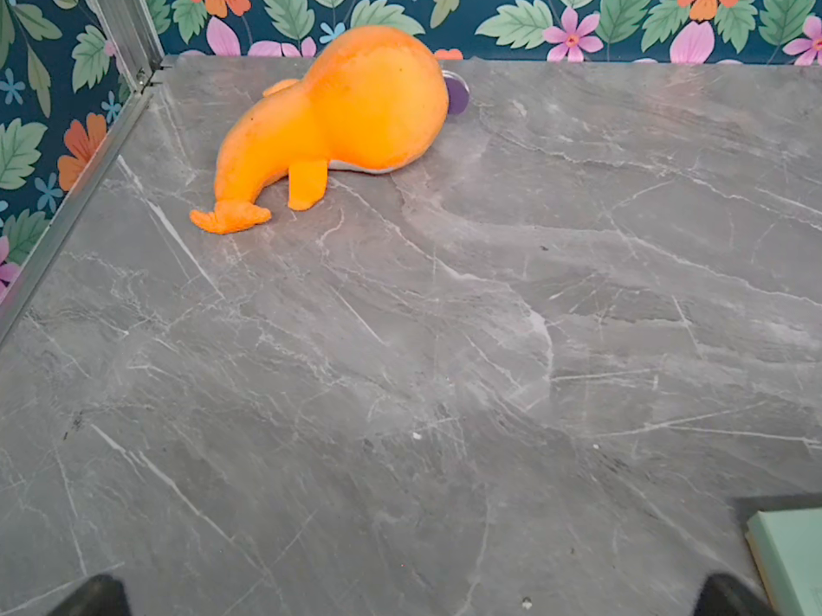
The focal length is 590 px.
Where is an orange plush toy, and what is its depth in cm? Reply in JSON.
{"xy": [359, 117], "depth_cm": 44.7}
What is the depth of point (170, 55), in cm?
66.4
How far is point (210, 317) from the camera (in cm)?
41.6
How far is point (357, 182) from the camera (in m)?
0.493
